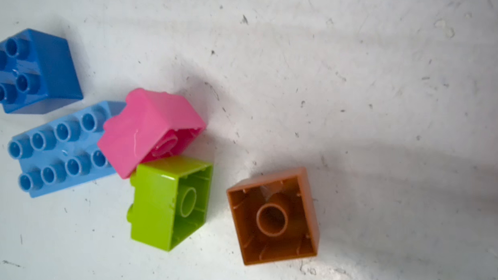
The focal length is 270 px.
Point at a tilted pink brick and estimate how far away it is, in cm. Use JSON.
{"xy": [150, 130], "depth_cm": 10.7}
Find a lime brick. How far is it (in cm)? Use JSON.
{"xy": [170, 203], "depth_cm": 10.9}
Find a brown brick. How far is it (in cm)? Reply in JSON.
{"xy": [273, 216], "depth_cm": 11.8}
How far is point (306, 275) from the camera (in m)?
0.133
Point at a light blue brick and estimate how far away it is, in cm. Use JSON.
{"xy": [60, 151], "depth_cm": 13.2}
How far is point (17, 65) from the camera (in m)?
0.133
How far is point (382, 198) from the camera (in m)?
0.120
